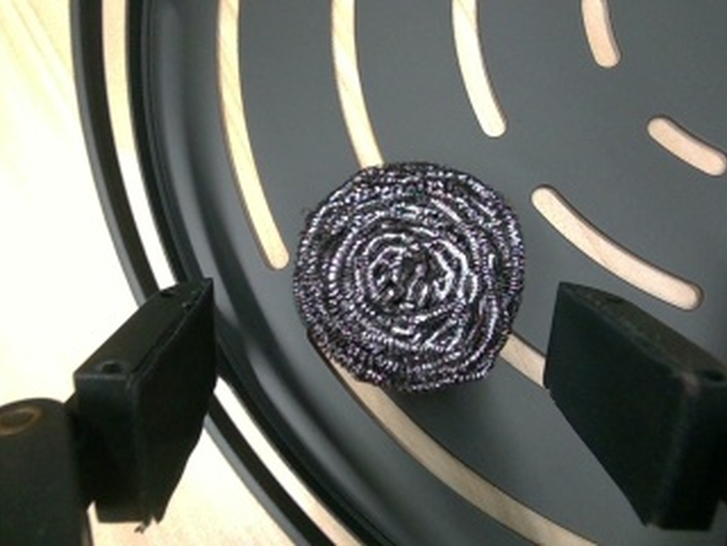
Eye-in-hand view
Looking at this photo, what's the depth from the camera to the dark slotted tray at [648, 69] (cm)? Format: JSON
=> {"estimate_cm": 15.2}
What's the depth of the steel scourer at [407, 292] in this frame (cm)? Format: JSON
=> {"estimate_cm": 11.6}
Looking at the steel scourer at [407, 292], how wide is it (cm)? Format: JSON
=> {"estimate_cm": 5.4}
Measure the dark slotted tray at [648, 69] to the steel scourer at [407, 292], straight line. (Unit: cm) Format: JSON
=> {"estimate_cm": 11.1}
